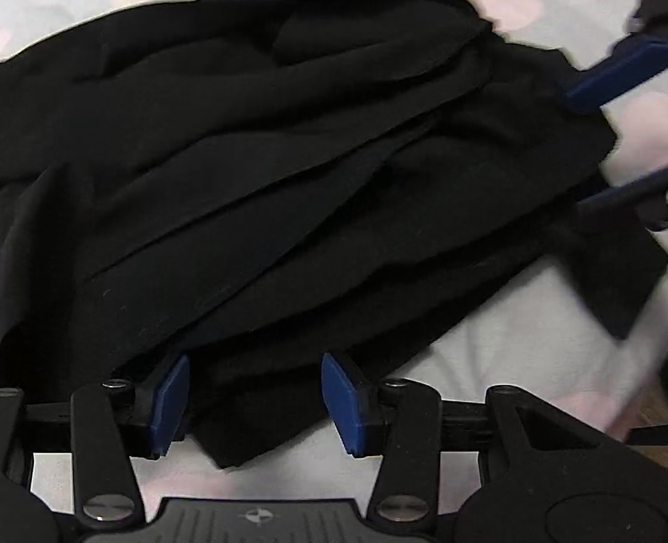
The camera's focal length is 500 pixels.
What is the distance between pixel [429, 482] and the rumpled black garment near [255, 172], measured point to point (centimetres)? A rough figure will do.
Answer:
My estimate is 15 centimetres.
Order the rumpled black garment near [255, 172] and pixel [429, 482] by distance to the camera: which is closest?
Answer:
Pixel [429, 482] is closer.
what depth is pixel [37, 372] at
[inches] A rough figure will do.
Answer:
Roughly 7 inches.
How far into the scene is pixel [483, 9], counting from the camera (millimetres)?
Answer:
Depth: 272 millimetres.
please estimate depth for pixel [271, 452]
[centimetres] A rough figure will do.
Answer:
That's 18 centimetres.
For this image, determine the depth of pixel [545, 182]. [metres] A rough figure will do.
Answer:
Estimated at 0.19 metres.
